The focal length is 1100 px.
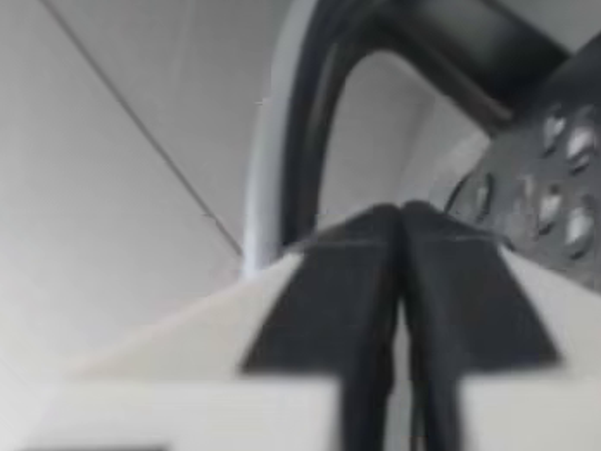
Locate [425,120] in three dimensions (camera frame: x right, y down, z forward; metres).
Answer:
(0.046, -0.038, 0.399)

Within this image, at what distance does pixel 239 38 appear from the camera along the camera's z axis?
14.89 inches

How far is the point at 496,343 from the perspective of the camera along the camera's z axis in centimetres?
7.5

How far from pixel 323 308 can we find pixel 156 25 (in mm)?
302

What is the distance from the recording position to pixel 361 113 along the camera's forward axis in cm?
39.8

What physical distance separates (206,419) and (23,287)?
379 mm

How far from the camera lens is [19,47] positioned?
0.38m

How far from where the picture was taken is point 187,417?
0.07 meters

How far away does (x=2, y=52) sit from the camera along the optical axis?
37.6 cm

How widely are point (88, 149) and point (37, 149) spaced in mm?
18

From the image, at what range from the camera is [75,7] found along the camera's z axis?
1.209 feet

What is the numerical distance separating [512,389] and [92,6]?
0.32m

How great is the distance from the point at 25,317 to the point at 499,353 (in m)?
0.38

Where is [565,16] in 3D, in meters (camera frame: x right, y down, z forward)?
(0.069, -0.054, 0.280)

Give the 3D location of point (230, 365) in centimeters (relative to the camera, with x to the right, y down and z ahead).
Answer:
(-0.5, 0.9, 7.4)

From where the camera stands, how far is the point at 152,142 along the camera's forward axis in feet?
1.31

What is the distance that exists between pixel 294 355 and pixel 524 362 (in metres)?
0.02

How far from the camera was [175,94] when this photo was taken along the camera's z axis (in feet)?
1.27
